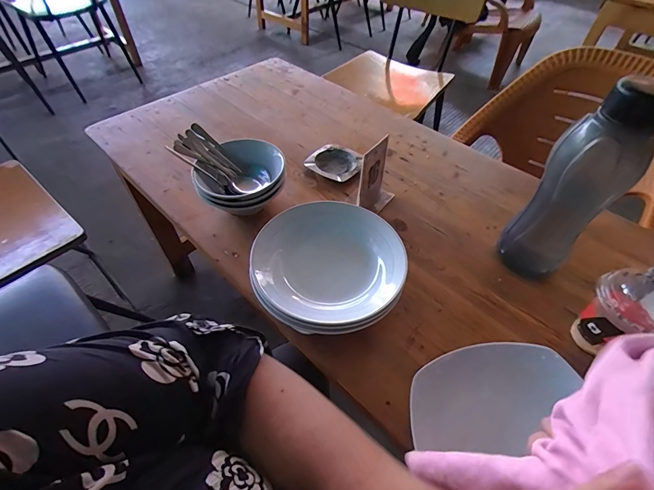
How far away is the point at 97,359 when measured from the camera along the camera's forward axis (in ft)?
0.751

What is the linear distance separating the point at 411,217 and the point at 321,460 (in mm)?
469

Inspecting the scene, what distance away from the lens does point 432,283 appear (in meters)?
0.532

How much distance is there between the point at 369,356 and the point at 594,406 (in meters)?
0.294

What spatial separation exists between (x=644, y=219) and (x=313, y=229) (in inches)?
32.45

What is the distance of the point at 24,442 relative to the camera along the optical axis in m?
0.166

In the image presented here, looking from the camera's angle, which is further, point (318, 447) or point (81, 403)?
point (318, 447)

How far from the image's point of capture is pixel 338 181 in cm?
68.1

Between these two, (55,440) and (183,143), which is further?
(183,143)

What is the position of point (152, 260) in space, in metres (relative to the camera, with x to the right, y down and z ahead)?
(-0.644, 0.057, 1.260)

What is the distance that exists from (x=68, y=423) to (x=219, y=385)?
10.2 centimetres

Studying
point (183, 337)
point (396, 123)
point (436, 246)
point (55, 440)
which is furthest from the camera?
point (396, 123)

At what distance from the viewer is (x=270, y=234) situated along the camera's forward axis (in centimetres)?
53.5

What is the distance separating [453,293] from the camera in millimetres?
530

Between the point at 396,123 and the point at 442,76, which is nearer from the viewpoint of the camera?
the point at 396,123

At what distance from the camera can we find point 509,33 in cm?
194.5

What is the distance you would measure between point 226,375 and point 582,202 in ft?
1.546

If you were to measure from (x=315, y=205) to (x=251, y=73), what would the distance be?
0.669 metres

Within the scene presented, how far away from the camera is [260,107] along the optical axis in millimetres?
877

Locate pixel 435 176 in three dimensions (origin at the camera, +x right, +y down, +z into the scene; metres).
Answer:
(0.226, -0.144, 0.718)

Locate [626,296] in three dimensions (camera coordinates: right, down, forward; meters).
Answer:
(0.353, 0.060, 0.408)

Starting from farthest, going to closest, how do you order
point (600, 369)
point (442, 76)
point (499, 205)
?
point (442, 76), point (499, 205), point (600, 369)

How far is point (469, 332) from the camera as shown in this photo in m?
0.497
